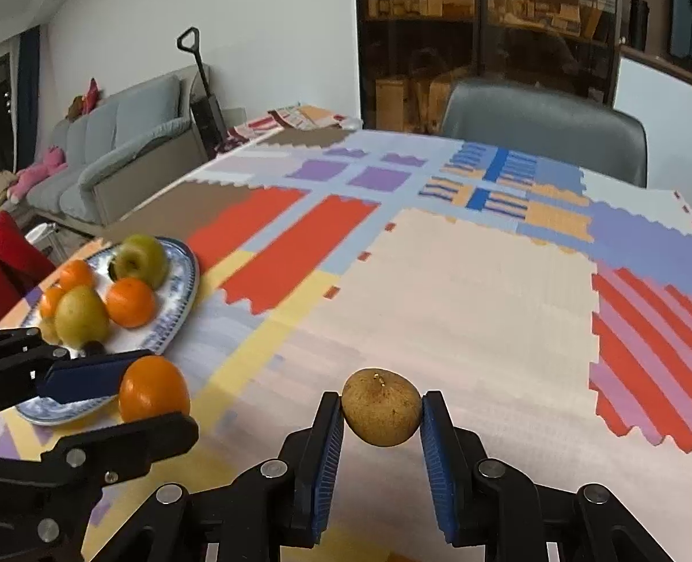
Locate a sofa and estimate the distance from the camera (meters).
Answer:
[117,152], 1.460 meters

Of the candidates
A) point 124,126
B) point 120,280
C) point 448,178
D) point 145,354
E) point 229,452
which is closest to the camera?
point 145,354

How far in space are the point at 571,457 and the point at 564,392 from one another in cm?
4.2

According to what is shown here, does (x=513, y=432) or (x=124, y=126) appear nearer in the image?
(x=513, y=432)

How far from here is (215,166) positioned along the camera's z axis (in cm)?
51.8

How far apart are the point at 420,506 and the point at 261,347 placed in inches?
5.36

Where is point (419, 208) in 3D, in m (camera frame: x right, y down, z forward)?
(0.072, -0.073, 0.345)

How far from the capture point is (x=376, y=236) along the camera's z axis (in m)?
0.31

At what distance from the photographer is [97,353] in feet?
0.66

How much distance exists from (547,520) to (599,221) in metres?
0.37

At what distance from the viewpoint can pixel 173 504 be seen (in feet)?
0.20

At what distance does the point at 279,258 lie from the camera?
0.30 m

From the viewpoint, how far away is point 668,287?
0.740 feet

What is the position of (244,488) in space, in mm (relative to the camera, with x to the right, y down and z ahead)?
(-24, 46, 68)

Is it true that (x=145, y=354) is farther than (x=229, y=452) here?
No

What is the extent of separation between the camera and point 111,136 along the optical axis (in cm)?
213.1

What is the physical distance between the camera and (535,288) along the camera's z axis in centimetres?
24.1

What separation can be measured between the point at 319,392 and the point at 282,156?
1.355ft

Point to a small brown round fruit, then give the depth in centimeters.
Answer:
[382,414], 10.1 centimeters
